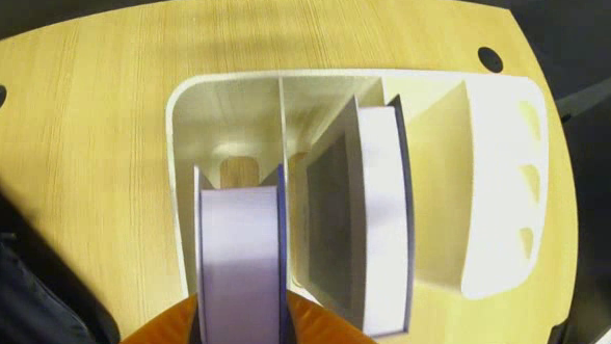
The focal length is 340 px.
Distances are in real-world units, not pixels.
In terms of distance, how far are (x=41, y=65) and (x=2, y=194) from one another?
0.835ft

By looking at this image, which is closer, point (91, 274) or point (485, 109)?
point (485, 109)

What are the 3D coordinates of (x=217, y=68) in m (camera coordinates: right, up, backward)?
(-0.117, 0.164, -0.431)

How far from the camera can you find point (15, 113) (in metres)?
0.382

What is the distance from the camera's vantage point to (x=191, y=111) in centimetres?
26.2

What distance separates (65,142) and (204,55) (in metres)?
0.252

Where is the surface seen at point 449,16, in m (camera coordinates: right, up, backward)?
(0.271, 0.298, -0.491)

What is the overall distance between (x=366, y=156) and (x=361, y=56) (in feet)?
1.026

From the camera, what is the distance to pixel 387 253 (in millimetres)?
193

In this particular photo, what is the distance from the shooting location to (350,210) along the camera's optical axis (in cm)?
22.7

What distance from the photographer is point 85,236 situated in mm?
375

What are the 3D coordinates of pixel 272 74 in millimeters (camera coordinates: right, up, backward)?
(-23, 85, -246)

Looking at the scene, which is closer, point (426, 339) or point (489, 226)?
point (489, 226)

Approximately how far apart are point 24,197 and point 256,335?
1.527ft

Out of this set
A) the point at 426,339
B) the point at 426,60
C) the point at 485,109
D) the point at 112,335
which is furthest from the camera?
the point at 426,60

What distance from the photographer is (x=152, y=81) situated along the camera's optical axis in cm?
41.7

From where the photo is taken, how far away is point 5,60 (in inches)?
15.22

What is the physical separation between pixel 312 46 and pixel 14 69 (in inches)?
20.30

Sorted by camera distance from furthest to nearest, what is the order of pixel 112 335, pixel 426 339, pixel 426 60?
pixel 426 60 → pixel 426 339 → pixel 112 335

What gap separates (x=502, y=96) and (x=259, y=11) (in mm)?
368

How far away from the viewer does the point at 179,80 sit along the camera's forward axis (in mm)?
422

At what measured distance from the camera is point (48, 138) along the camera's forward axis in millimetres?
386
